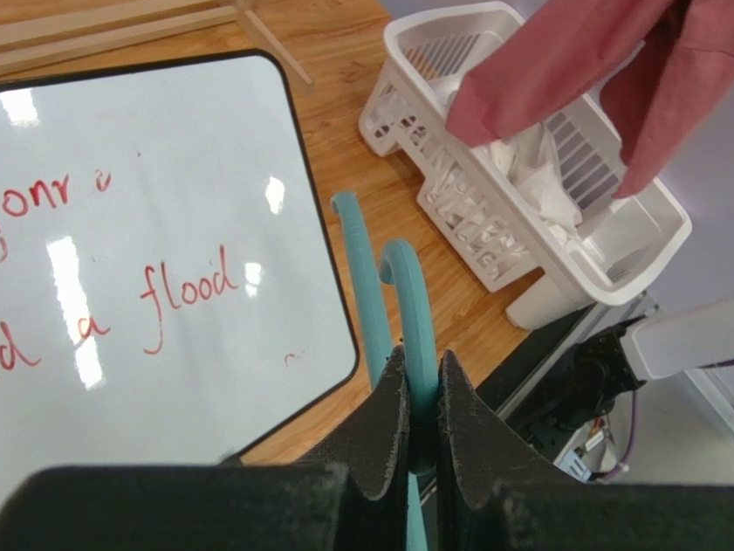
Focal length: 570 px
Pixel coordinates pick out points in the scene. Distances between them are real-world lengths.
The segment joining pixel (178, 68) and pixel (701, 413) has a length of 78.9 centimetres.
Pixel (29, 182) is at a depth of 36.0 centimetres.
The image puts pixel (169, 109) at a depth of 41.2 centimetres.
In terms of distance to the camera, between pixel (178, 68) and pixel (467, 243) the larger belongs to pixel (467, 243).
